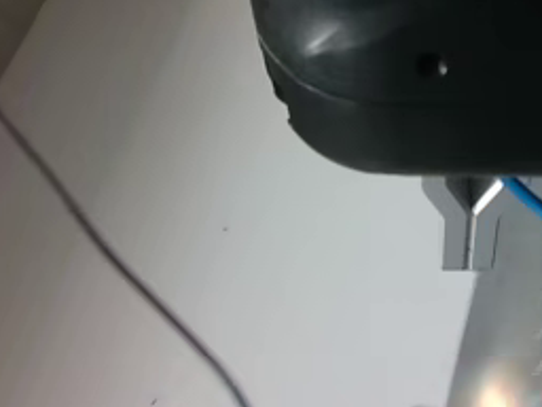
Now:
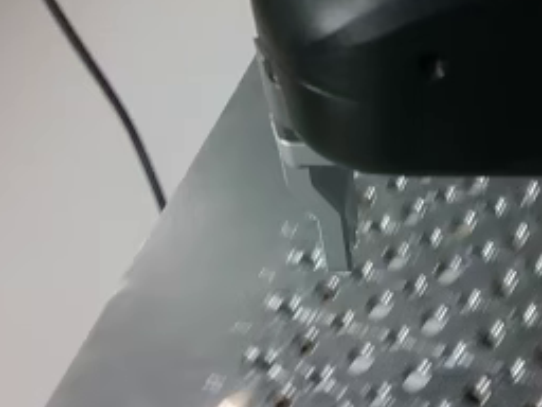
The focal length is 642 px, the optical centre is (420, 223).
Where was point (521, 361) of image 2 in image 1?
out of view
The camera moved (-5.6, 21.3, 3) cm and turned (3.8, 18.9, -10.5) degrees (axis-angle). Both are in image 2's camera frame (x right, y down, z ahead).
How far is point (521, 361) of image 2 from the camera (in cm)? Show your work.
Same point in image 1: out of view, so can't triangulate
Depth ≈ 22.0 cm
